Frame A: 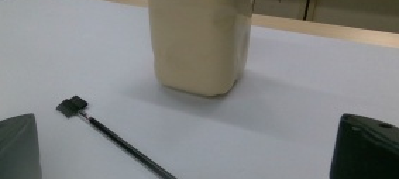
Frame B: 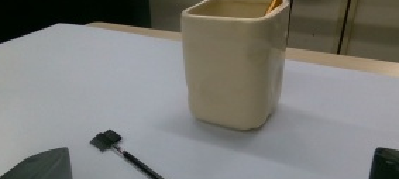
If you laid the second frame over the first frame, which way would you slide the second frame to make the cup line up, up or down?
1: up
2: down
1
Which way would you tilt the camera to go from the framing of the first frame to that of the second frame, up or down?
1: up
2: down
1
